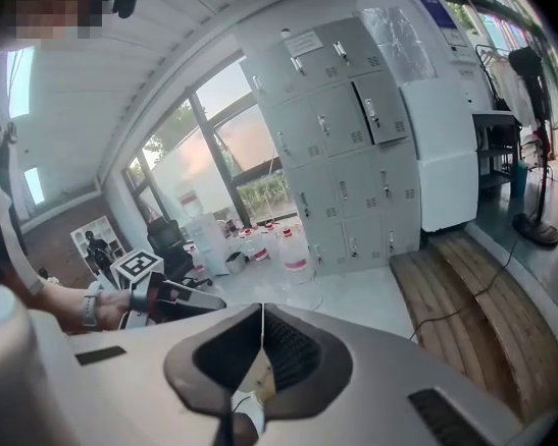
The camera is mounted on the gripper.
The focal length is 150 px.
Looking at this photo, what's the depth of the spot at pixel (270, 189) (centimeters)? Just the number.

199.7

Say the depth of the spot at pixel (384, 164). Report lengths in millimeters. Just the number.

901

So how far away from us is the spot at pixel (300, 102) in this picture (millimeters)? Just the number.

867

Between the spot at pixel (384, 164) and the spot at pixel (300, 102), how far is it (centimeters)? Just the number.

67.7

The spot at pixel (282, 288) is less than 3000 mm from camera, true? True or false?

True

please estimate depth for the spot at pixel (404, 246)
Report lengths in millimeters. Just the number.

1067

